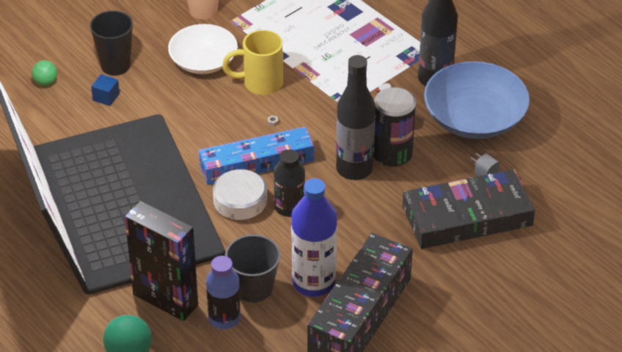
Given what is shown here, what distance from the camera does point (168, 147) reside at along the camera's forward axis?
2873mm

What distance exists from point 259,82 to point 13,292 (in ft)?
1.877

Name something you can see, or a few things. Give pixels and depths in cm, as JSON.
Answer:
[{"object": "ball", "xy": [127, 335], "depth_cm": 253.0}, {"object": "laptop", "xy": [106, 188], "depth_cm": 280.7}]

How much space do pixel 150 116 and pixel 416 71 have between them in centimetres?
46.4

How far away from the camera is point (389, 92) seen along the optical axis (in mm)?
2806

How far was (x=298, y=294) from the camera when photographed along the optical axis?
2.671 m

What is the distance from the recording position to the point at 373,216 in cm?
278.4

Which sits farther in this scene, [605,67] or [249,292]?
[605,67]

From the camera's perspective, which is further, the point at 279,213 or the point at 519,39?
the point at 519,39

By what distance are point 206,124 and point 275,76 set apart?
0.469 ft

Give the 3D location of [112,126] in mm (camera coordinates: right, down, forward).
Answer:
(-328, -82, 2907)

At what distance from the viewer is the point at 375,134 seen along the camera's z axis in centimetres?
283.0

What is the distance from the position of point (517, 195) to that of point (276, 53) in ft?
1.556

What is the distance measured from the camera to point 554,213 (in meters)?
2.791

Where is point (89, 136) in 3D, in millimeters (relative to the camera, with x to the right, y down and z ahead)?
(-364, -66, 2891)

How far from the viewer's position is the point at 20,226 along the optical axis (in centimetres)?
276.6

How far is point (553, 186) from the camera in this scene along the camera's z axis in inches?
111.46
